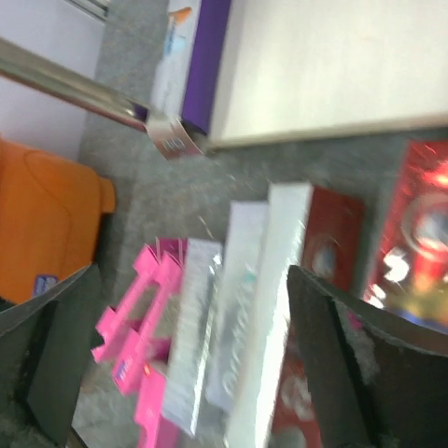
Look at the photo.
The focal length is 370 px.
Which direction, left or right, would you tug the red toothpaste box near (433, 275) to get it farther from the middle of the image? Format: JSON
Answer: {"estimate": "right"}
Swinging the camera right or left: which one points it more away from the cream board near (313, 69)? Format: JSON
Answer: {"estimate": "left"}
If an object sitting exactly at the photo's centre swapped places with the red toothpaste box near (433, 275), which way would the red toothpaste box near (433, 275) move, left or right? Format: JSON
Answer: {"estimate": "left"}
